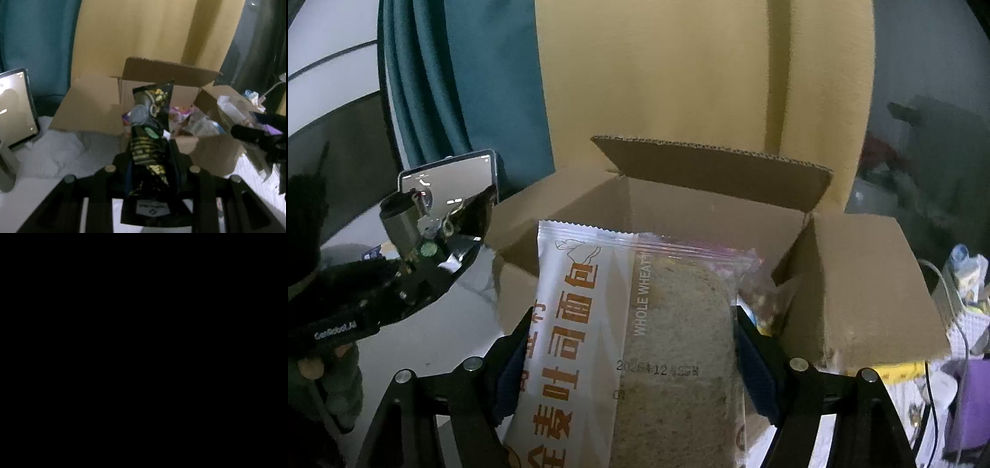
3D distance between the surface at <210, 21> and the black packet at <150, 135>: 363mm
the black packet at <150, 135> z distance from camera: 120mm
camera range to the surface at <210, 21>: 275mm
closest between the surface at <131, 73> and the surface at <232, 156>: the surface at <232, 156>
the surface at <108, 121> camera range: 195mm
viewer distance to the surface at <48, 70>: 297mm
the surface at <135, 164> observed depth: 100mm
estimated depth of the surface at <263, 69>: 723mm
